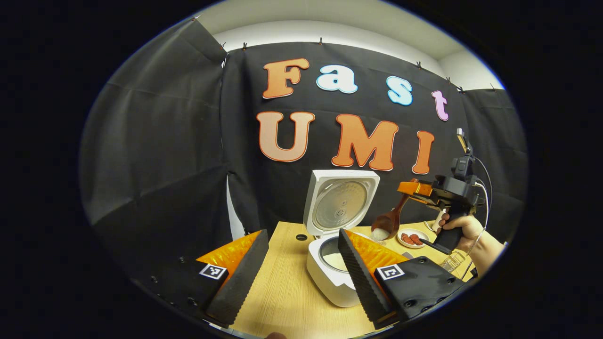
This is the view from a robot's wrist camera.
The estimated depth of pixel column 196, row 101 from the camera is 21.4 in.
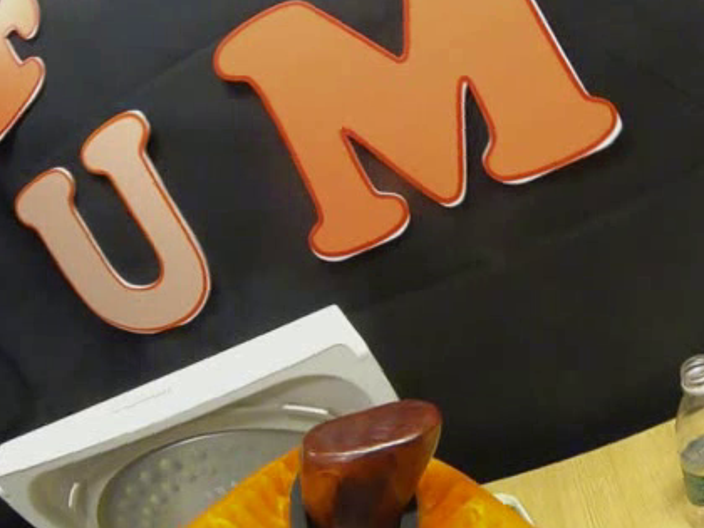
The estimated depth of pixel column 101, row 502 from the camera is 8.9 in.
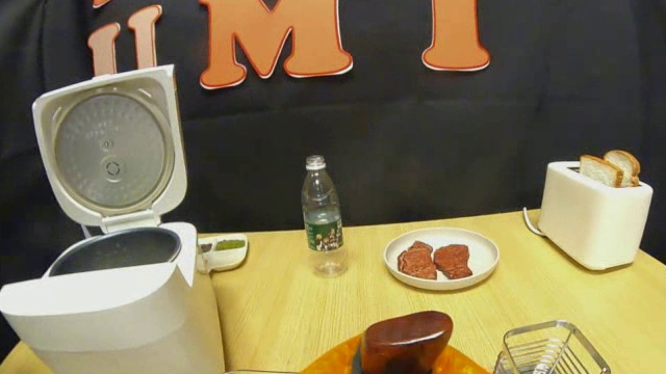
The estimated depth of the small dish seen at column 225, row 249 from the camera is 26.7 in.
